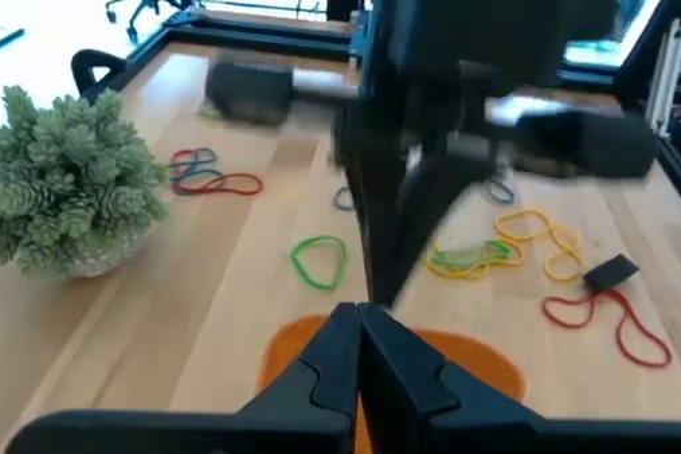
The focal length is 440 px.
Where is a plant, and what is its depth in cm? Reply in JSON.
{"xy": [51, 199], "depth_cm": 28.2}
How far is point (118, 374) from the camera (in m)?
0.312
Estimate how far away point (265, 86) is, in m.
0.176
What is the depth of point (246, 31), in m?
0.726
